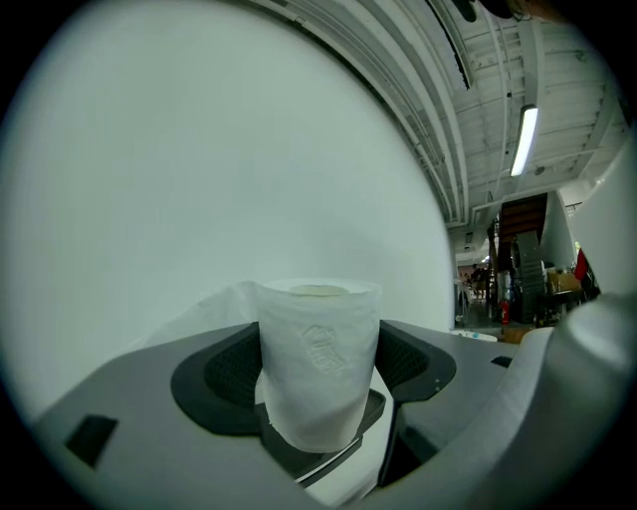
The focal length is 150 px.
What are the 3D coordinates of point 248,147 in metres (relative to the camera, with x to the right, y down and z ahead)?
(-0.094, -0.142, 0.165)

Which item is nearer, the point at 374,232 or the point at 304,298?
the point at 304,298

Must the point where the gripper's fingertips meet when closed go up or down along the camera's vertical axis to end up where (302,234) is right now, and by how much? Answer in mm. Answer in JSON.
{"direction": "up", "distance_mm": 80}

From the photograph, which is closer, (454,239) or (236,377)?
(236,377)

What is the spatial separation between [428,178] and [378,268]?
2298mm

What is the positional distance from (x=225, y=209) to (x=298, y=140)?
184mm

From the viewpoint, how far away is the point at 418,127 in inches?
42.51

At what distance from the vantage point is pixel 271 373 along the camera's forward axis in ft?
0.274

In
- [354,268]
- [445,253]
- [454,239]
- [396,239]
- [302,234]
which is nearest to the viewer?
[302,234]

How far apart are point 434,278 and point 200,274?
1.124m

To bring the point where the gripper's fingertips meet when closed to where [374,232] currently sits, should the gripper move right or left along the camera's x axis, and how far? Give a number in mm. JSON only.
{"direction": "right", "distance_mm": 123}

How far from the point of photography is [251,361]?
7.9 centimetres

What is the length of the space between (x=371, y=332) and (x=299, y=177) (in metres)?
0.219

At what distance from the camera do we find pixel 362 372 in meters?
0.081

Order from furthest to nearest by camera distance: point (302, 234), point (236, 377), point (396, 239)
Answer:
point (396, 239) > point (302, 234) > point (236, 377)

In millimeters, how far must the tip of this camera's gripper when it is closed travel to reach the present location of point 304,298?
51

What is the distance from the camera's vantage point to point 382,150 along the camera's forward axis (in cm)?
53.3

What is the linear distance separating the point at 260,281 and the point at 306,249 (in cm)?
7.5

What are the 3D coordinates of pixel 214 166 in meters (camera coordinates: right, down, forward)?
(-0.118, -0.099, 0.136)

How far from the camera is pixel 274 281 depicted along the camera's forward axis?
0.166 metres

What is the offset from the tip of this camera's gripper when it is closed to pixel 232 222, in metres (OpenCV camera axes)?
(-0.100, -0.087, 0.036)

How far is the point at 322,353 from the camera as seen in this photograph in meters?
0.072

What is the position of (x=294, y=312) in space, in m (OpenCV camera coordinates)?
(-0.013, 0.029, 0.073)

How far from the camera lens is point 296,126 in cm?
22.8

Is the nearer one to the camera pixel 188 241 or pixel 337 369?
pixel 337 369

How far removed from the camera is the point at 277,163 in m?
0.192

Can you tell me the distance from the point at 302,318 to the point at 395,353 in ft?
0.192
